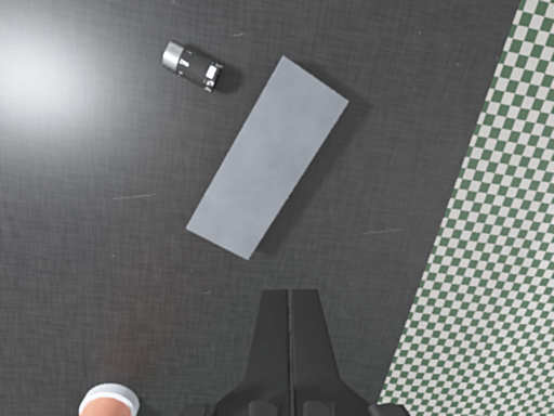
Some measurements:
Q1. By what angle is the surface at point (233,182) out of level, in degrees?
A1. Around 0 deg.

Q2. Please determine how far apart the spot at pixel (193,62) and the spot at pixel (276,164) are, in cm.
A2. Around 15.0 cm.

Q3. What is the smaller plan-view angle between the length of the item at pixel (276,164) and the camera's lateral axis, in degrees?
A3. Around 58 deg.

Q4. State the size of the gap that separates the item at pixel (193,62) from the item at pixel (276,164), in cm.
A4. Around 5.3 cm.

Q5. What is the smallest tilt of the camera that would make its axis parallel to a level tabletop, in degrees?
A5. Around 71 deg.

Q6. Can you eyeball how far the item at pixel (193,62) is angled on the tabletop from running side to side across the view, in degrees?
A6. Around 27 deg.

